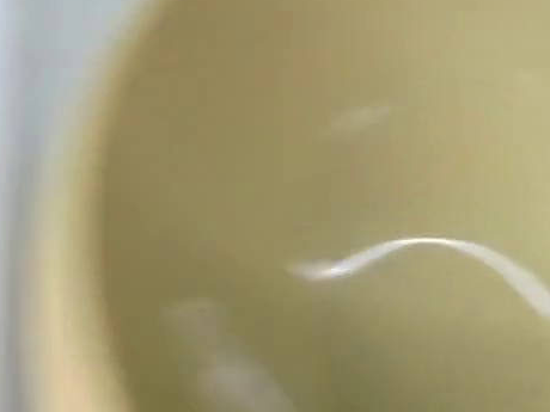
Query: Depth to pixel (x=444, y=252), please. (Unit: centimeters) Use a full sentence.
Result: Seen from the camera, pixel (x=444, y=252) lies at a depth of 32.5 cm.
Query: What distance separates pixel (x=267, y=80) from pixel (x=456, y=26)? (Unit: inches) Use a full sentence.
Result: The straight-line distance between pixel (x=267, y=80) and pixel (x=456, y=26) is 2.3 in.
